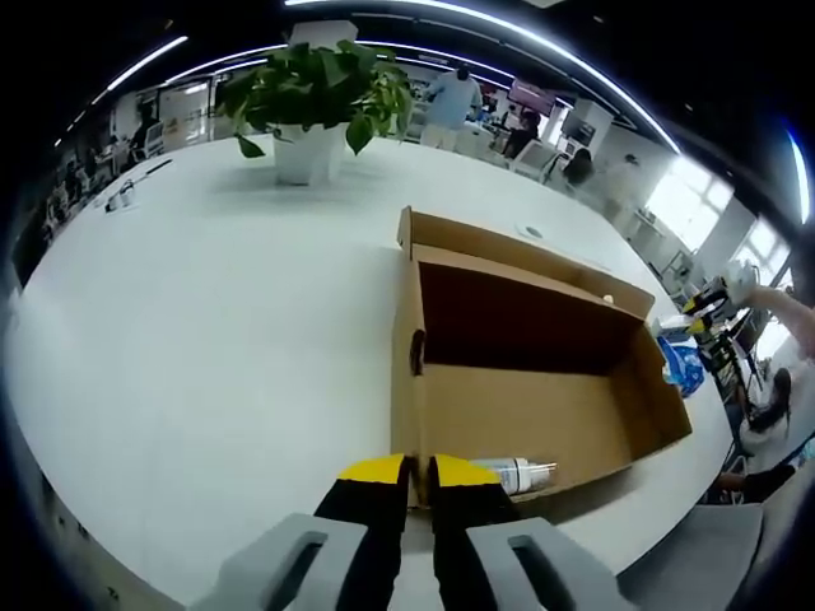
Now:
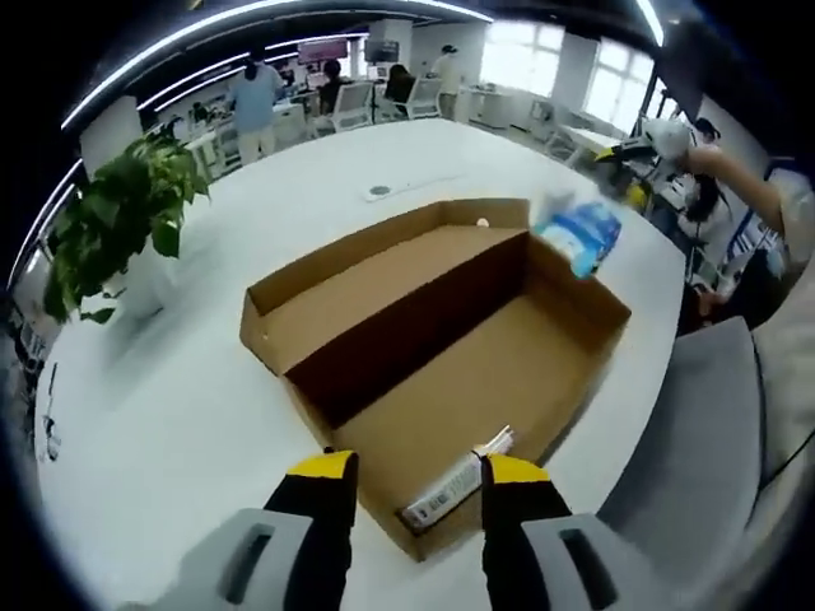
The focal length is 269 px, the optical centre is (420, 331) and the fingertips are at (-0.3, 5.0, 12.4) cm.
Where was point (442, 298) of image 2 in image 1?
[557, 320]
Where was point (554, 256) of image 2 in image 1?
[655, 353]
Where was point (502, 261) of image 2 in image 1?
[611, 334]
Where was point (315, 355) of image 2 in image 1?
[449, 269]
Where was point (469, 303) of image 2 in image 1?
[569, 346]
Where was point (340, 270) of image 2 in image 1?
[481, 256]
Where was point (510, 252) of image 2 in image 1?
[620, 332]
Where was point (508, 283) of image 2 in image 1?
[603, 357]
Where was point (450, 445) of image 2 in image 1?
[497, 442]
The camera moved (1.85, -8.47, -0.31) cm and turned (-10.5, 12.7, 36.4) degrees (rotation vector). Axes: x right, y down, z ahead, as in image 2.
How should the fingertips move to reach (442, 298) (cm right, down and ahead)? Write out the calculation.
In image 1: (557, 320)
Lens distortion: too large to triangulate
Depth ≈ 24.7 cm
Right of the camera = (x - centre x) × depth / focal length = (442 - 420) × 24.7 / 269 = 2.0 cm
Down from the camera = (y - centre y) × depth / focal length = (298 - 331) × 24.7 / 269 = -3.0 cm
Offset = (right, down, depth) - fingertips = (2.0, -3.0, 24.7) - (-0.3, 5.0, 12.4) = (2.3, -8.0, 12.3) cm
Between the fingers? no
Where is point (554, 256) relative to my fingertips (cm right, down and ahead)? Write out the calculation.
In image 1: (655, 353)
Lens distortion: too large to triangulate
Depth ≈ 26.5 cm
Right of the camera ≈ 15.0 cm
Down from the camera ≈ -8.3 cm
Offset = (right, down, depth) - fingertips = (15.0, -8.3, 26.5) - (-0.3, 5.0, 12.4) = (15.3, -13.3, 14.1) cm
Between the fingers? no
